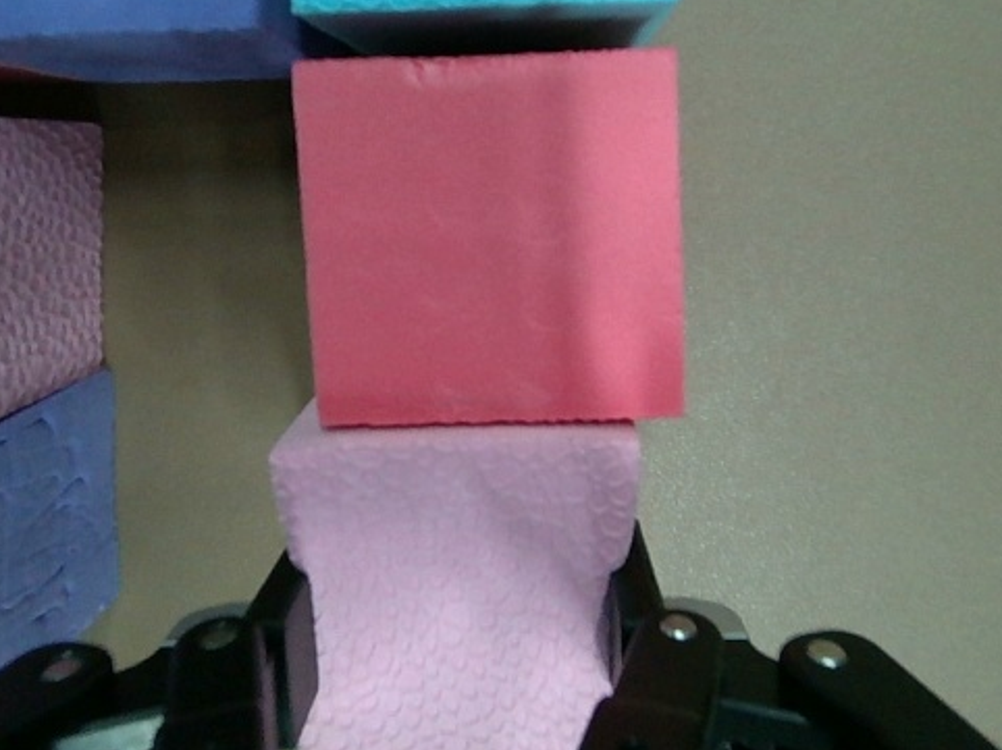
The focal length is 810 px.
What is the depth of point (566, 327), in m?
0.128
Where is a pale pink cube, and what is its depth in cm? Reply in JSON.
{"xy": [456, 582], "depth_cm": 13.0}
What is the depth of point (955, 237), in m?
0.186
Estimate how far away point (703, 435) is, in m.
0.193
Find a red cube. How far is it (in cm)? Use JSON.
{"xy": [493, 235], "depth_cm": 12.7}
